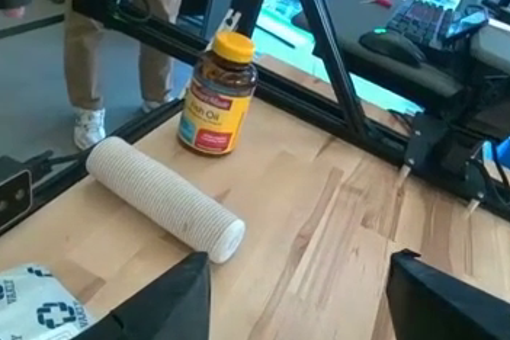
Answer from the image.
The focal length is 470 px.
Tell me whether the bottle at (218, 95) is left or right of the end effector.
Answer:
left
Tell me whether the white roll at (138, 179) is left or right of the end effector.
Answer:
left
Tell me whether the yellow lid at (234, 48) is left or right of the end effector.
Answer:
left
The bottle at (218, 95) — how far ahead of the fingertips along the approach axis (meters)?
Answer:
approximately 0.424 meters
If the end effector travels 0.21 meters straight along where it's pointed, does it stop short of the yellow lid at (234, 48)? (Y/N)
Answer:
Y
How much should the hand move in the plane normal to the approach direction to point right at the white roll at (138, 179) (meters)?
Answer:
left 0.125 meters, down 0.088 meters
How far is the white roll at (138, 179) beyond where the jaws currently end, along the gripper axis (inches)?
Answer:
approximately 12.4 inches
